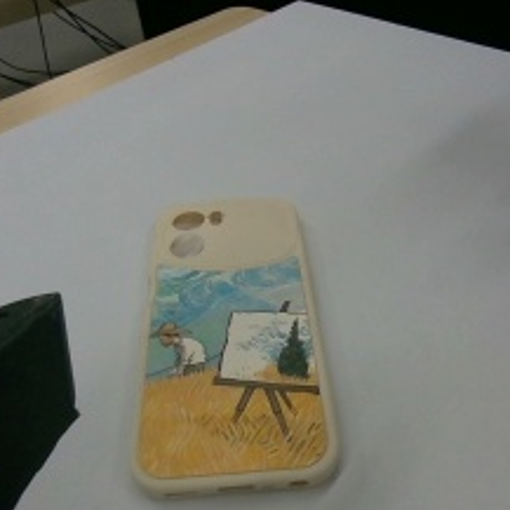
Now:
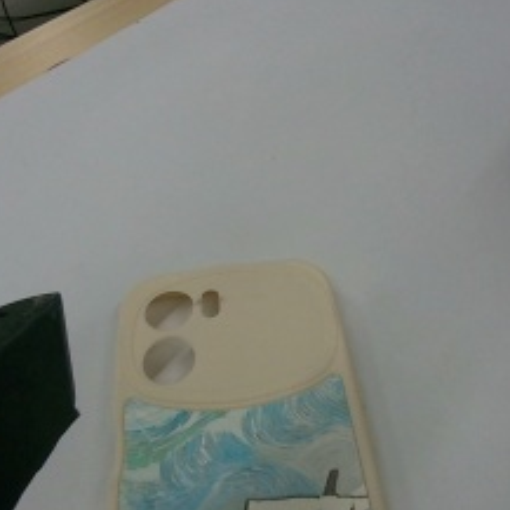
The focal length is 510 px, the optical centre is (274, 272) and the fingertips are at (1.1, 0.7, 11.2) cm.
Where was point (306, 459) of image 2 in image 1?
[271, 295]
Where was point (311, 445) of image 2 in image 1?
[274, 289]
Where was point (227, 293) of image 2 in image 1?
[228, 213]
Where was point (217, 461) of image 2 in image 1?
[214, 294]
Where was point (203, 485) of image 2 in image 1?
[205, 304]
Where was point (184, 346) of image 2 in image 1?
[198, 238]
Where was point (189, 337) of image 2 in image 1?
[201, 234]
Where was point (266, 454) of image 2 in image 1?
[246, 292]
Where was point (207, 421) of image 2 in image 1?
[210, 275]
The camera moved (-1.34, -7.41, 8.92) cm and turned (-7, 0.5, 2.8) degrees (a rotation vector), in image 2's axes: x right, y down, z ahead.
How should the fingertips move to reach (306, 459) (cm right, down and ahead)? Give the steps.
Same point in image 1: (271, 295)
Lens distortion: small
Without the rotation = (271, 295) rotated by (7, -0.5, -2.8) degrees = (266, 233)
Parallax in y = 233 - 459 = -226 px
Pixels from centre = 233 - 272 = -39 px
Depth = (focal length * move down - pixels from centre * move ahead) / parallax = (510 * (-7.41) - (-39) * 8.92) / (-226) = (-3779.1 - (-347.88)) / (-226) = -3431.22 / (-226) = 15.2 cm
Right of the camera = (x - centre x) * depth / focal length = (306 - 274) * 15.2 / 510 = 1.0 cm
Down from the camera = (y - centre y) * depth / focal length = (459 - 272) * 15.2 / 510 = 5.6 cm
Offset = (right, down, depth) - fingertips = (1.0, 5.6, 15.2) - (1.1, 0.7, 11.2) = (-0.1, 4.9, 4.0) cm
Would the fingertips close on that exact spot? no
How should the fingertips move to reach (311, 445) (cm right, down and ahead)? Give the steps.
Same point in image 1: (274, 289)
Lens distortion: small
Without the rotation = (274, 289) rotated by (7, -0.5, -2.8) degrees = (269, 227)
Parallax in y = 227 - 445 = -218 px
Pixels from centre = 227 - 272 = -45 px
Depth = (focal length * move down - pixels from centre * move ahead) / parallax = (510 * (-7.41) - (-45) * 8.92) / (-218) = (-3779.1 - (-401.4)) / (-218) = -3377.7 / (-218) = 15.5 cm
Right of the camera = (x - centre x) * depth / focal length = (311 - 274) * 15.5 / 510 = 1.1 cm
Down from the camera = (y - centre y) * depth / focal length = (445 - 272) * 15.5 / 510 = 5.3 cm
Offset = (right, down, depth) - fingertips = (1.1, 5.3, 15.5) - (1.1, 0.7, 11.2) = (0.0, 4.6, 4.3) cm
Would the fingertips close on that exact spot? no
